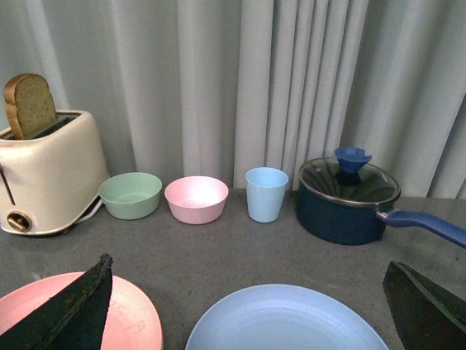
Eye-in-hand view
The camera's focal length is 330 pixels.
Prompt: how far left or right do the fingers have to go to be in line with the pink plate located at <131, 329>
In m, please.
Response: left: 0.111 m

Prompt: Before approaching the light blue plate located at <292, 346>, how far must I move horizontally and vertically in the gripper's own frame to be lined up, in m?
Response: right: 0.078 m, down: 0.269 m

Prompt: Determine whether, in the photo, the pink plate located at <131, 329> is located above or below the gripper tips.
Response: below

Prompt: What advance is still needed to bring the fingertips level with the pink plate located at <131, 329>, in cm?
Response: 18.0 cm

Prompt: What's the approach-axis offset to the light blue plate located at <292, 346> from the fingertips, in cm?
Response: 16.6 cm

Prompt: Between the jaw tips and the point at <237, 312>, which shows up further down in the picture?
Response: the point at <237, 312>

